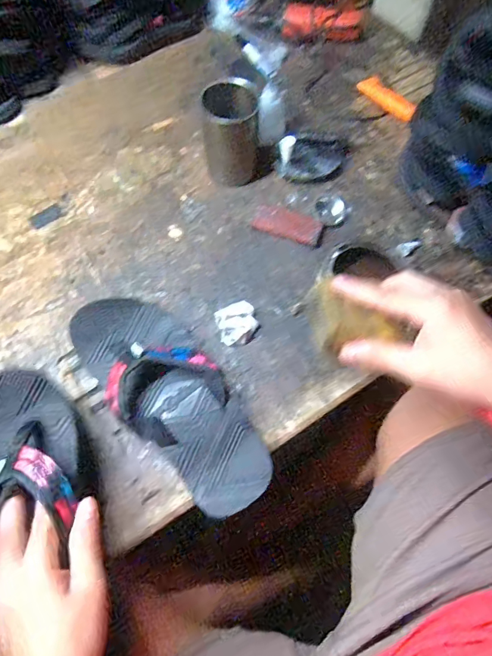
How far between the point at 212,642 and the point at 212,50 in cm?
89.2

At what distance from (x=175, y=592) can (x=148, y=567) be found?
0.042 meters

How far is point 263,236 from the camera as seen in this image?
21.39 inches

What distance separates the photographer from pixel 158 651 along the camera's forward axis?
1.412 feet

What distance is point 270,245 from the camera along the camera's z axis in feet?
1.763

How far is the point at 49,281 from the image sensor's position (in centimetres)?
52.7

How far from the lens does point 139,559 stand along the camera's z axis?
1.554 feet

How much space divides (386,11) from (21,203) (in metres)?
0.727

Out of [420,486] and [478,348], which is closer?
[478,348]

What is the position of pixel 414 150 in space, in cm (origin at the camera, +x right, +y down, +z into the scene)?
(21.8, -22.8, 52.6)

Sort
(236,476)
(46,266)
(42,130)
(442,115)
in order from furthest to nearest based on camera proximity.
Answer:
(42,130) > (46,266) > (442,115) > (236,476)

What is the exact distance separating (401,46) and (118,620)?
934 mm

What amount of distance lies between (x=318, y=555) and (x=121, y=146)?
2.125 feet

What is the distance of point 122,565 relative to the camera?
0.461m

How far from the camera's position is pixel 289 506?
0.556 metres

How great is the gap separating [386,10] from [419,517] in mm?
855

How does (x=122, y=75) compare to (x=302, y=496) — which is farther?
(x=122, y=75)

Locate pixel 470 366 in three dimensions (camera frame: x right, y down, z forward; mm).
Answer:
(165, 29, 300)

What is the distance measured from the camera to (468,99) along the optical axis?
43.6 centimetres

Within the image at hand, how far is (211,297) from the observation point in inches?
20.38

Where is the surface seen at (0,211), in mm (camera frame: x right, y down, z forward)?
(-347, -165, 576)

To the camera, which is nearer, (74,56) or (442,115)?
(442,115)

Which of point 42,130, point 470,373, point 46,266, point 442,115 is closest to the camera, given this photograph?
point 470,373
